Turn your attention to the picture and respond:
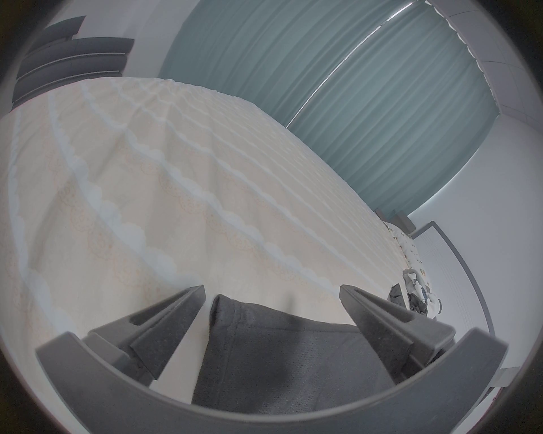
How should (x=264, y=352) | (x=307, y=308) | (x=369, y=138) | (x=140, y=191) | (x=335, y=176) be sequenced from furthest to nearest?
(x=369, y=138), (x=335, y=176), (x=307, y=308), (x=140, y=191), (x=264, y=352)

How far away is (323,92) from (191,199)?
1430 mm

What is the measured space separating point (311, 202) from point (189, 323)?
1.004 ft

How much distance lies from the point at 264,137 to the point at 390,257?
0.758 meters

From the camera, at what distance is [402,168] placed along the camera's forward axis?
1.142 meters

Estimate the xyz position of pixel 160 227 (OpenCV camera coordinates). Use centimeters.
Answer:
(-8.6, 0.8, 9.9)

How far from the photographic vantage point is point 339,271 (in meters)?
0.217

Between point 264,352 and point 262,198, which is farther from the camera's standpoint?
point 262,198

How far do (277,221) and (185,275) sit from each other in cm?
13.3

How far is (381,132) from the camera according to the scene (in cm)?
102.6

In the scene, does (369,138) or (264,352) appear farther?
(369,138)

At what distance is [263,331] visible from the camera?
90mm

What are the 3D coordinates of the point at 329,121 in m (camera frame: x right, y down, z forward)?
(0.522, -0.837, 1.102)

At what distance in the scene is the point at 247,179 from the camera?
219 millimetres

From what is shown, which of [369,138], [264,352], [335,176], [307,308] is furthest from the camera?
[369,138]

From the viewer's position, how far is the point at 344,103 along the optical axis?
978mm

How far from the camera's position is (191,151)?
17.7cm

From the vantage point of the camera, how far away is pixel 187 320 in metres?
0.066

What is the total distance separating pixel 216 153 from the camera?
21.2 centimetres

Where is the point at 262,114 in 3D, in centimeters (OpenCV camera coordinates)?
(-4.9, -64.5, 80.9)

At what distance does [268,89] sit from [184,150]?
1.357m

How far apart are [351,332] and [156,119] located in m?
0.412

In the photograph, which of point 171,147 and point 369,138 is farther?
point 369,138
